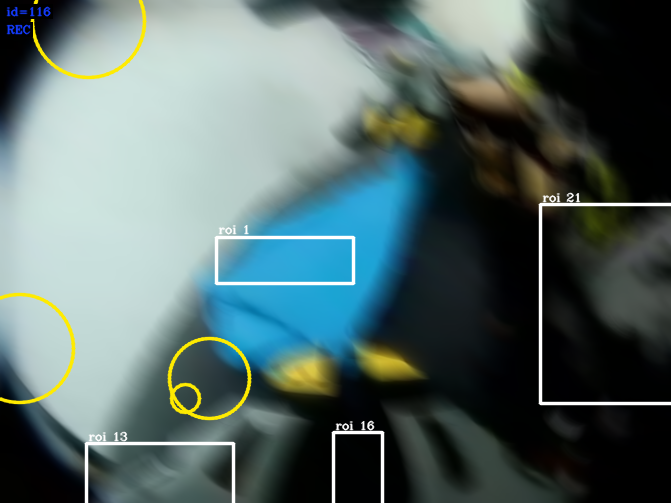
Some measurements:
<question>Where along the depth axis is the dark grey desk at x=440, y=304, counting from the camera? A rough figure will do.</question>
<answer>Roughly 123 millimeters from the viewpoint.</answer>
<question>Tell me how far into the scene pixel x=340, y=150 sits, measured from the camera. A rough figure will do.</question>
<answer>It's 1235 millimeters away.</answer>
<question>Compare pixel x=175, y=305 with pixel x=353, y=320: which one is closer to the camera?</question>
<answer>Should be pixel x=353, y=320.</answer>
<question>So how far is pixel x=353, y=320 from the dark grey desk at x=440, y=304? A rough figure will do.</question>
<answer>Looks like 54 millimeters.</answer>
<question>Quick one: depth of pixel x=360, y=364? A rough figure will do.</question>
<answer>Roughly 92 millimeters.</answer>
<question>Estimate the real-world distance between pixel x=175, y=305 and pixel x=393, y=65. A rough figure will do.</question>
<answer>roughly 756 millimeters</answer>
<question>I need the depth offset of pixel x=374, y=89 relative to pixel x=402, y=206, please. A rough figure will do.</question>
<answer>About 1419 millimeters further away.</answer>
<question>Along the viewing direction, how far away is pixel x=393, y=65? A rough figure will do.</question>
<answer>Looks like 218 millimeters.</answer>
